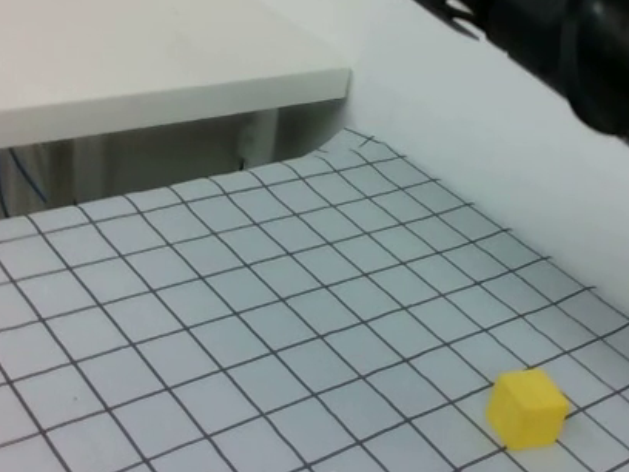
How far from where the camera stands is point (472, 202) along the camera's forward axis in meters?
0.855

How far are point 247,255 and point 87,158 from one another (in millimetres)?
231

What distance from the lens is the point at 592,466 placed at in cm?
58.0

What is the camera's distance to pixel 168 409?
1.875ft

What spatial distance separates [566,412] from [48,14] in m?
0.642

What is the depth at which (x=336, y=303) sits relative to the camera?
687 mm

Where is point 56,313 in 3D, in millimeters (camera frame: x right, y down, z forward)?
(-173, 53, 635)

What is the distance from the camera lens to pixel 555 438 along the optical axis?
0.597m

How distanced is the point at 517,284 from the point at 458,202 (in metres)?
0.126

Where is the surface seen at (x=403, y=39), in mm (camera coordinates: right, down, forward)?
(84, -185, 883)

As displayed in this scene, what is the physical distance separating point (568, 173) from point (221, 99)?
0.328 metres

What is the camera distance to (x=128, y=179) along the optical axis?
90.8cm

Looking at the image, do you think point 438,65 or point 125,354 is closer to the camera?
point 125,354

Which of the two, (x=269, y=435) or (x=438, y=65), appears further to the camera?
(x=438, y=65)

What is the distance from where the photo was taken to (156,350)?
2.026 feet

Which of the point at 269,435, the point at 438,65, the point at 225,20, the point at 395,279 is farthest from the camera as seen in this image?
the point at 225,20

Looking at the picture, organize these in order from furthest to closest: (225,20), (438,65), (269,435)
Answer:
1. (225,20)
2. (438,65)
3. (269,435)

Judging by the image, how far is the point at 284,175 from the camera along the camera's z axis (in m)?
0.838

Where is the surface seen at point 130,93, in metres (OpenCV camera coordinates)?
(-0.160, -0.124, 0.823)

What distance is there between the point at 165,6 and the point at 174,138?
17.9cm

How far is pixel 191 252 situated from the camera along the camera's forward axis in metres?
0.717

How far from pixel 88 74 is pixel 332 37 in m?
0.259

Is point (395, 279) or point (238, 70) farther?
point (238, 70)
